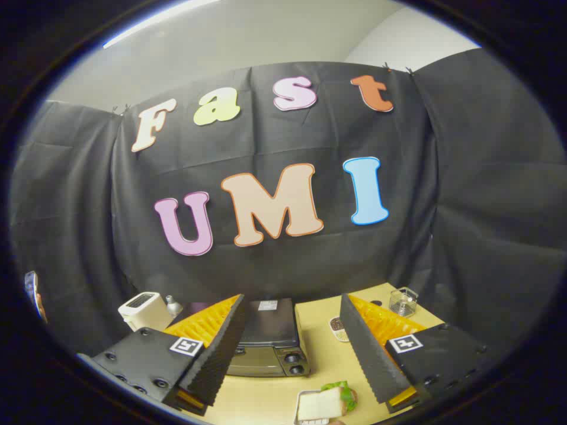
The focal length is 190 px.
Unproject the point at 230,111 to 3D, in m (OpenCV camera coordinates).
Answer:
(-0.252, -0.531, 0.756)

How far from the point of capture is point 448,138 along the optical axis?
60.8cm

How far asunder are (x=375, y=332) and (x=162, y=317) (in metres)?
0.844

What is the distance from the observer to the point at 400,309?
1.596 feet

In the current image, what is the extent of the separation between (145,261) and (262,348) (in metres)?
0.819

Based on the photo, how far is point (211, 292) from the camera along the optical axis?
78.5 cm

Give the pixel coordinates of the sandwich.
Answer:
(330, 402)

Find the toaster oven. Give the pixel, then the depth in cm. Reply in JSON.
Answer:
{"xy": [268, 340], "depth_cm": 31.7}

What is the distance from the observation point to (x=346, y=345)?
42.8 centimetres

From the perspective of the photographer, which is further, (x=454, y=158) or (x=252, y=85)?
(x=252, y=85)

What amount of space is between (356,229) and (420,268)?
1.608 feet

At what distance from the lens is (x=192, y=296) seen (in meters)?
0.787

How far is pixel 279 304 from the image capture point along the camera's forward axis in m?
0.468

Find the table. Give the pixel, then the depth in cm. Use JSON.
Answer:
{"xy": [322, 354], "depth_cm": 40.9}

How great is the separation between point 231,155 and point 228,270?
1.810ft

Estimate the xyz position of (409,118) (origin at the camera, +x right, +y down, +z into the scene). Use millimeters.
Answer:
(618, -559, 711)

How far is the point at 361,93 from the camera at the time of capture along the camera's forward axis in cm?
73.1

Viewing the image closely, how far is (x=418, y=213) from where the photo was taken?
0.764 metres

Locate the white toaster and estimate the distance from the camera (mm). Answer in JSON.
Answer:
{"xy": [145, 310], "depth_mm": 479}

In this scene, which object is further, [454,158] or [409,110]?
[409,110]

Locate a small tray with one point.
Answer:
[313,422]
